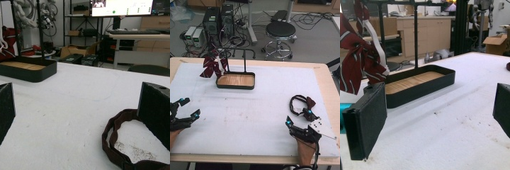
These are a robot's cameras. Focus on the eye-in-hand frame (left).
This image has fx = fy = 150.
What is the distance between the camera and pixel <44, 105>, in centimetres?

Approximately 25.1 centimetres.

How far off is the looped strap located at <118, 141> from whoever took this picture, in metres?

0.192 metres.

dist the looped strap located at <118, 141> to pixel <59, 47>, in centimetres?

About 336.1 centimetres.

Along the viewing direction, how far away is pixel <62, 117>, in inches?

Roughly 8.9 inches.

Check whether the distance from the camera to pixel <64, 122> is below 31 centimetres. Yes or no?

Yes

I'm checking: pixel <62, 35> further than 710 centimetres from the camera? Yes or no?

No

